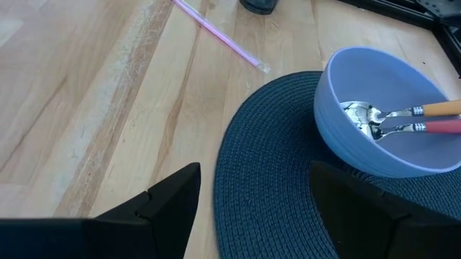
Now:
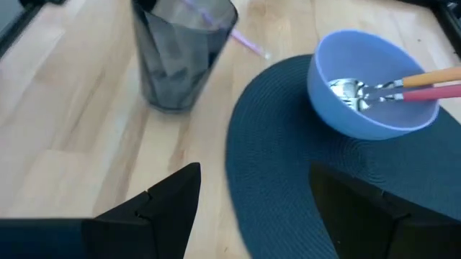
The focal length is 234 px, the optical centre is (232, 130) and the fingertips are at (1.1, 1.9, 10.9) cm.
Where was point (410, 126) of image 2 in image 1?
[434, 168]
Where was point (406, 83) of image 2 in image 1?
[428, 111]
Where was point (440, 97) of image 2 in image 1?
out of view
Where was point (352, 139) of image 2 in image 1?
[362, 173]
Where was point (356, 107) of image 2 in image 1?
[369, 135]
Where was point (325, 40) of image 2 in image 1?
[337, 56]
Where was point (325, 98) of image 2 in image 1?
[336, 121]
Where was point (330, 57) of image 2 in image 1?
[343, 75]
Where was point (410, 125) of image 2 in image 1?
[434, 166]
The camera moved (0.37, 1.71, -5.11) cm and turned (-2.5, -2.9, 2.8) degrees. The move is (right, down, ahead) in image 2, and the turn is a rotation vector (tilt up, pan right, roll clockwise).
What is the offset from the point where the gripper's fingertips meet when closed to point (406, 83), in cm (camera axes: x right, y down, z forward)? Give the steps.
Match in image 1: (428, 111)
Lens distortion: small
Corrected for the turn = (428, 111) rotated by (2.5, 2.9, -2.8) degrees = (449, 89)
Disparity in x = 449 - 406 = 43 px
Pixels from centre = 449 - 232 = 217 px
Depth = (focal length · move right - pixels from centre · move ahead) / disparity = (234 · 0.37 - 217 · (-5.11)) / 43 = (86.58 - (-1108.87)) / 43 = 1195.45 / 43 = 27.8 cm
Right of the camera ≈ 21.0 cm
Down from the camera ≈ -5.7 cm
Offset = (right, down, depth) - fingertips = (21.0, -5.7, 27.8) - (1.1, 1.9, 10.9) = (19.9, -7.6, 16.9) cm
Between the fingers? no
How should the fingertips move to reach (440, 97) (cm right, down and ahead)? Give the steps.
Match in image 1: out of view, so can't triangulate
Estimated depth ≈ 25.3 cm
Right of the camera ≈ 22.9 cm
Down from the camera ≈ -3.6 cm
Offset = (right, down, depth) - fingertips = (22.9, -3.6, 25.3) - (1.1, 1.9, 10.9) = (21.8, -5.5, 14.4) cm
Between the fingers? no
